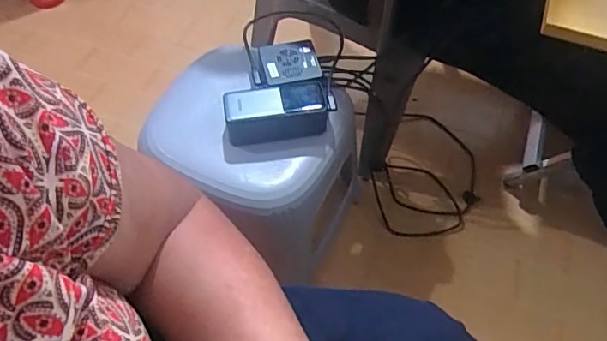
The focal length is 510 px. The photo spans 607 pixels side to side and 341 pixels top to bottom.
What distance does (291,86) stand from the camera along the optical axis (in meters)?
0.636

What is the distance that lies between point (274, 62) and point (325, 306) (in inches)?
13.57

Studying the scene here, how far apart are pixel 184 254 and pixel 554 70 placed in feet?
2.076

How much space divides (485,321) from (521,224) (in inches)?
8.30

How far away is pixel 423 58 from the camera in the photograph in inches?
27.43

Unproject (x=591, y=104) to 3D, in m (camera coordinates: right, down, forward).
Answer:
(0.435, -0.099, 0.768)

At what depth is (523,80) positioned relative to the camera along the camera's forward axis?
0.749 m

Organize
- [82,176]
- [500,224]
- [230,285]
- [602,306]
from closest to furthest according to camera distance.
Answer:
[82,176]
[230,285]
[602,306]
[500,224]

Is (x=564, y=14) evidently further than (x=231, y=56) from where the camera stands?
No

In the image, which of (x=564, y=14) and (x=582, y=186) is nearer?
(x=564, y=14)

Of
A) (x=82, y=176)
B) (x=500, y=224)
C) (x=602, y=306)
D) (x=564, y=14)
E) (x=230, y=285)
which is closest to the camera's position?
(x=82, y=176)

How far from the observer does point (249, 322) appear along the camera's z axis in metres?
0.279

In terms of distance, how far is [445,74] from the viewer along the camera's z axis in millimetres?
1130

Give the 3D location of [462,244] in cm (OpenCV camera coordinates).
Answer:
(27.9, 13.0, 89.1)

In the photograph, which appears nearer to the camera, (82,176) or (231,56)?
(82,176)

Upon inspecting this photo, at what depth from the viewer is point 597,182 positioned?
857mm

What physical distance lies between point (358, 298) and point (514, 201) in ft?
2.055

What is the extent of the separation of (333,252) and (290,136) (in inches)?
12.99

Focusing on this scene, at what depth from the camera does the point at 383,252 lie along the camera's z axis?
888mm

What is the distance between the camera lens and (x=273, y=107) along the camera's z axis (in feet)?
2.009

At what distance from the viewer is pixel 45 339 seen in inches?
7.49

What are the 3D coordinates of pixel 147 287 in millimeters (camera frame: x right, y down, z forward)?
(-91, 68, 294)

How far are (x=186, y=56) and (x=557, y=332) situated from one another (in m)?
0.862
